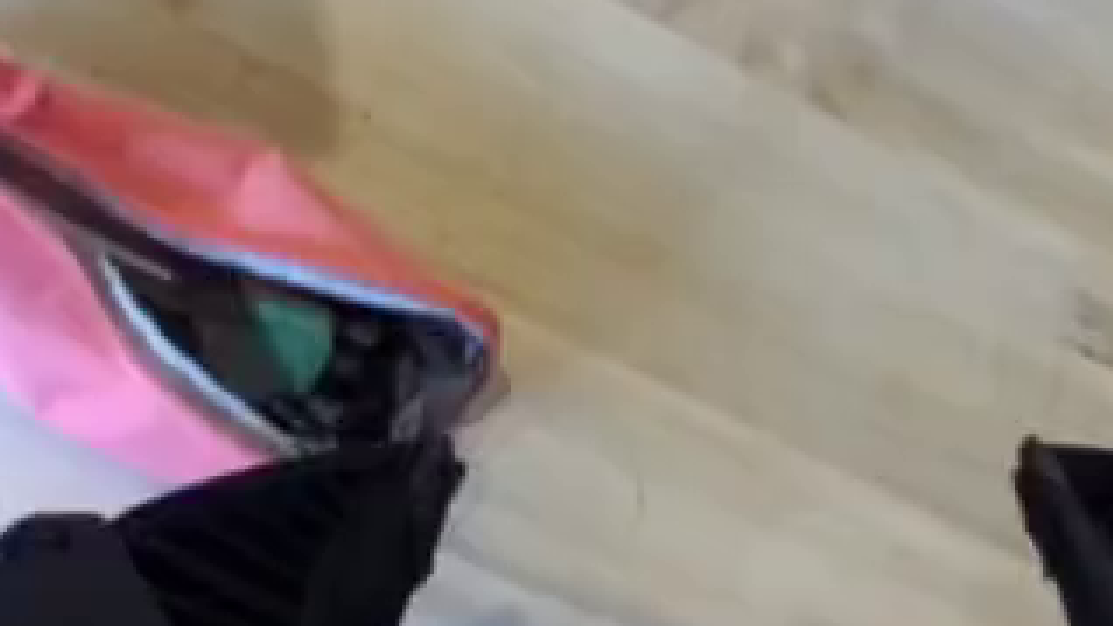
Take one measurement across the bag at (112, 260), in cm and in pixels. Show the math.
Real size ~ 9.9 cm
Opposite edges: (56, 423), (163, 113)
Size in the image = sqrt((163 - 56)**2 + (423 - 113)**2) = 328 px
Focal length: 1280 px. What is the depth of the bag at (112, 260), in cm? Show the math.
Depth = focal length * real size / size in the image = 1280 * 9.9 / 328 = 38.6 cm
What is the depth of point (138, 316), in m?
0.369
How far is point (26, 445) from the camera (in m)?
0.419
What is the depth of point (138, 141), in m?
0.379
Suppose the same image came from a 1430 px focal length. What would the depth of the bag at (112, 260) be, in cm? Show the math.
Depth = focal length * real size / size in the image = 1430 * 9.9 / 328 = 43.2 cm
